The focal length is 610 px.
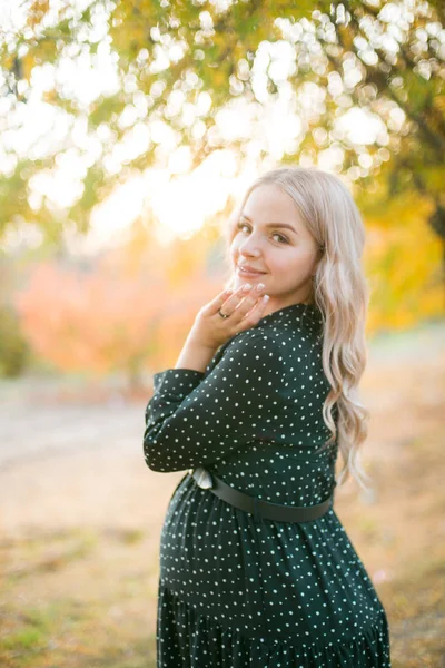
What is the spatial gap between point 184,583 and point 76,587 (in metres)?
3.85

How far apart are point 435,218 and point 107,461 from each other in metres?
7.81

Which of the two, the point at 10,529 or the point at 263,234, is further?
the point at 10,529

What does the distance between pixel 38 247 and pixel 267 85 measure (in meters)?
2.93

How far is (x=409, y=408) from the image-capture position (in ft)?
48.9

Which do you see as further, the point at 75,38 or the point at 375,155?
the point at 375,155

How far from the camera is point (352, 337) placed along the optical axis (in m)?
2.11

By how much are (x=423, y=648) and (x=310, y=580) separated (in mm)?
1935

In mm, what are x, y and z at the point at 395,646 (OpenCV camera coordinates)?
(997, 1799, 3518)

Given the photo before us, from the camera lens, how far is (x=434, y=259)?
7148mm

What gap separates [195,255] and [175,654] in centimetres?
438

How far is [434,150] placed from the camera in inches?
161

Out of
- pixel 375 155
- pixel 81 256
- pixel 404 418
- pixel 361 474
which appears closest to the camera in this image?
pixel 361 474

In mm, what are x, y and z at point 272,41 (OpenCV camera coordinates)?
(209, -1231, 2572)

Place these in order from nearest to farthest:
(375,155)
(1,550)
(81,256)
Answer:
(375,155) < (1,550) < (81,256)

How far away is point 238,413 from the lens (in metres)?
1.88

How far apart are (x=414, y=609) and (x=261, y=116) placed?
3.42 meters

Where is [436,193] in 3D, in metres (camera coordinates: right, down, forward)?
(1.74, -1.15, 4.96)

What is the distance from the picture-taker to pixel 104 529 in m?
7.37

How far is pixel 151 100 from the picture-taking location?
330 cm

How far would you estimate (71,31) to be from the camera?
248 cm

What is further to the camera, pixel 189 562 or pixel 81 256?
pixel 81 256

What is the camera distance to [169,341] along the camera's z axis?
15.2m
